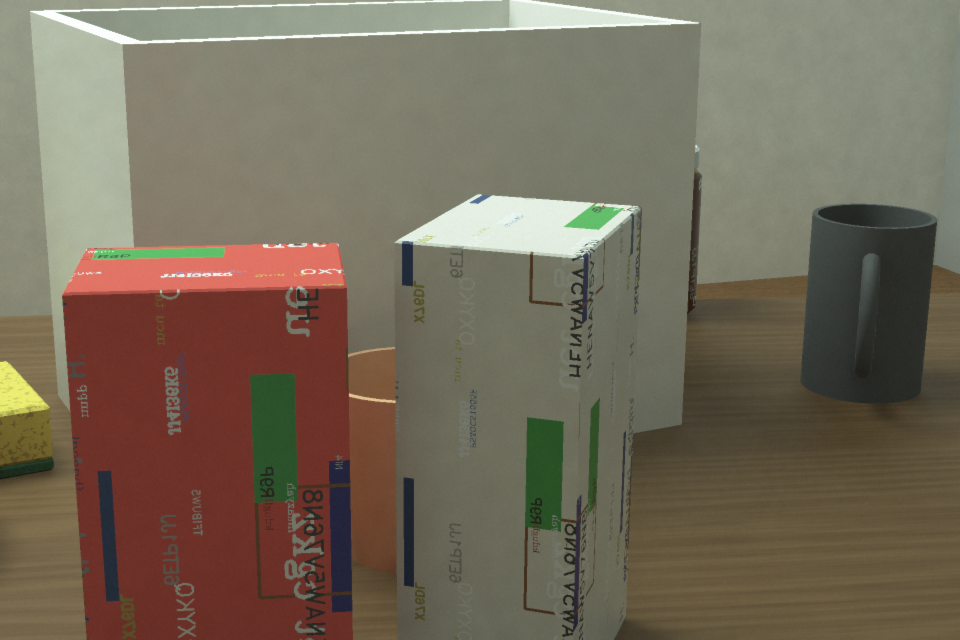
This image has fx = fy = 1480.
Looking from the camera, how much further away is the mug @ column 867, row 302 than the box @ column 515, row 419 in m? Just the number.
0.312

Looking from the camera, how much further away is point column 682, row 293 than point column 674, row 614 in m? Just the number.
0.196

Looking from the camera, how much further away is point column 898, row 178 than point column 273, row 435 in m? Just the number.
3.474

